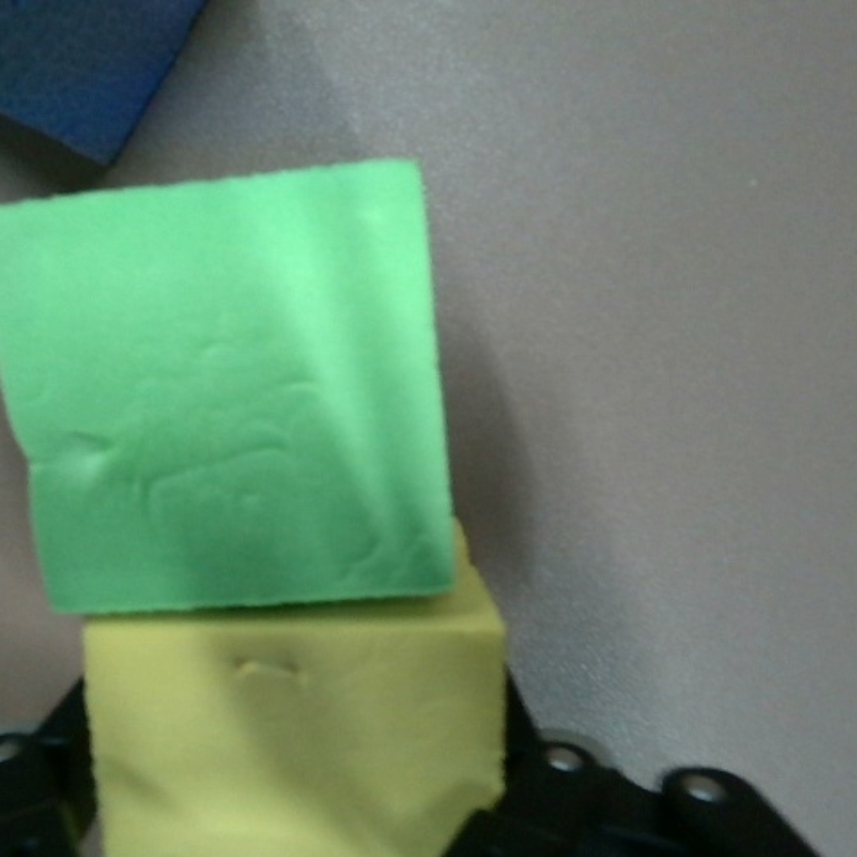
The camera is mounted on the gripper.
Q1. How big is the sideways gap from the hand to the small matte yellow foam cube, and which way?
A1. right by 0.3 inches

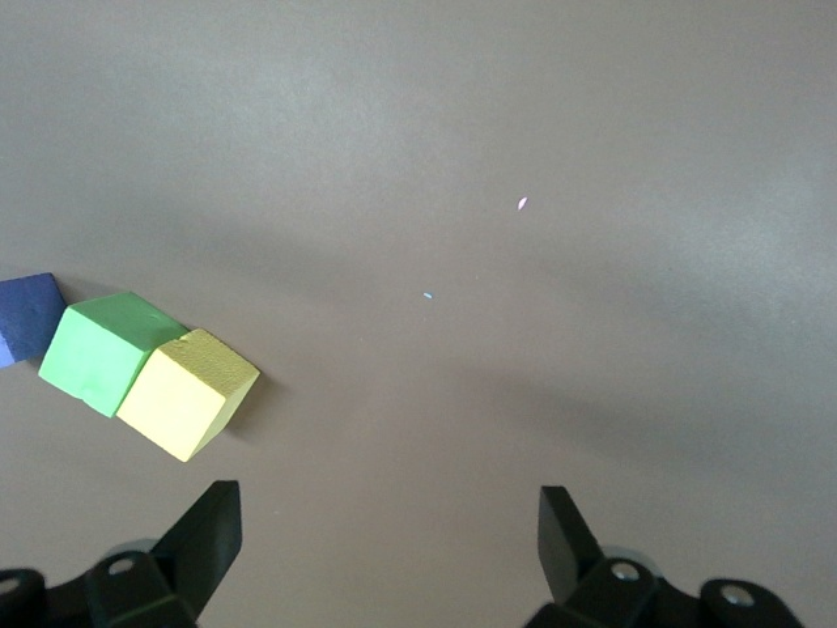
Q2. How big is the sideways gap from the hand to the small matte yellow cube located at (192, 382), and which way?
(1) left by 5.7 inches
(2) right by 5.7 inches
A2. (1) left by 5.7 inches

